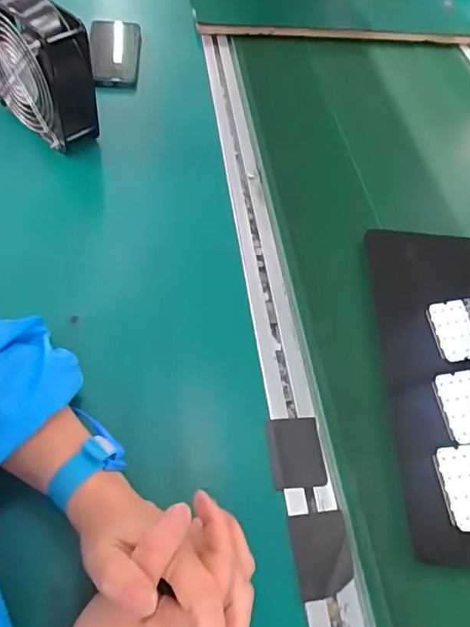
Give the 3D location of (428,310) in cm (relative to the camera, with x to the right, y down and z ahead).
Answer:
(19.7, -0.3, 54.4)

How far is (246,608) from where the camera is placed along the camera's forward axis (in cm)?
32.6

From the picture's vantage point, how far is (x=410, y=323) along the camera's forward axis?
0.545 meters

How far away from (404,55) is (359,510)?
2.505 ft

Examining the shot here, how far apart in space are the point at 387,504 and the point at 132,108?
595 mm

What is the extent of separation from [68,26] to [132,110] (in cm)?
18.3

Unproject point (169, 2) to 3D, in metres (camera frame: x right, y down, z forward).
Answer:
(-0.123, -0.580, 0.981)

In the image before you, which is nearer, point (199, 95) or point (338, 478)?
point (338, 478)

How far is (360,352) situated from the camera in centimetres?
54.4

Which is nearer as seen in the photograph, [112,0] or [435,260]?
[435,260]

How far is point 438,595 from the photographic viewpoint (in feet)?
1.353

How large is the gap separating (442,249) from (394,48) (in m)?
0.475

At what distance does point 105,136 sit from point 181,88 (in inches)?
6.08

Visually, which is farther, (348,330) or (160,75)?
(160,75)

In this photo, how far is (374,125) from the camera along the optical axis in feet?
2.660

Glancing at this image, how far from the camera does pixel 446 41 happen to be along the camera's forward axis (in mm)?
903

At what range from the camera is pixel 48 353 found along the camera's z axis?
1.410ft

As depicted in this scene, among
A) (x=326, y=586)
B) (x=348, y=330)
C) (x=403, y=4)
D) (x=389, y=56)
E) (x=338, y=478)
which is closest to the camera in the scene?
(x=326, y=586)

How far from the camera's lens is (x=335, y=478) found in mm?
445

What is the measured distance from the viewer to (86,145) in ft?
2.224

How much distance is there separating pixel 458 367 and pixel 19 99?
0.575m

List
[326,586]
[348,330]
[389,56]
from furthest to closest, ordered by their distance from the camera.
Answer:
[389,56] > [348,330] > [326,586]

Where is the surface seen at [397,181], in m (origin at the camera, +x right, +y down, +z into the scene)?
(0.241, -0.196, 0.786)
